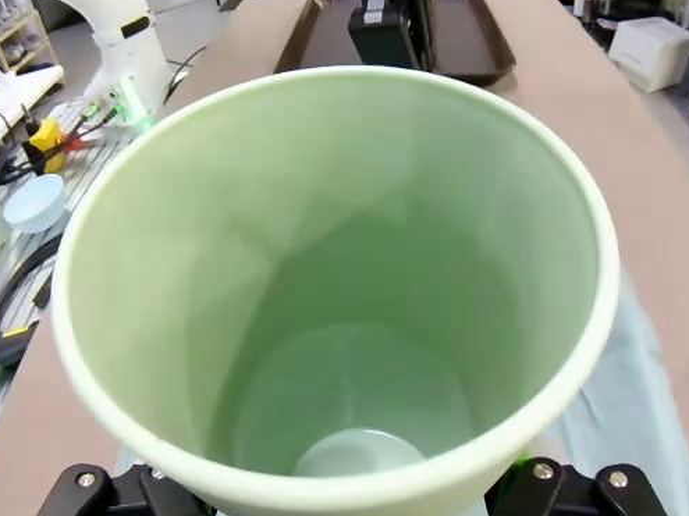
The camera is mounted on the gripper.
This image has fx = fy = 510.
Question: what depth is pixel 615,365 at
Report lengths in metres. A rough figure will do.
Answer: 0.27m or so.

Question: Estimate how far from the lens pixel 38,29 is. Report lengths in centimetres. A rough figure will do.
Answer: Close to 282cm.

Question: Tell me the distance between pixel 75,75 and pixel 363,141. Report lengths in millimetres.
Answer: About 3800mm.

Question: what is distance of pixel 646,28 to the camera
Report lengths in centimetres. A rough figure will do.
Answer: Around 201cm.

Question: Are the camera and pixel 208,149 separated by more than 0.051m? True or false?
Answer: True

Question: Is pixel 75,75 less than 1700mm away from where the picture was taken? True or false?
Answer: False

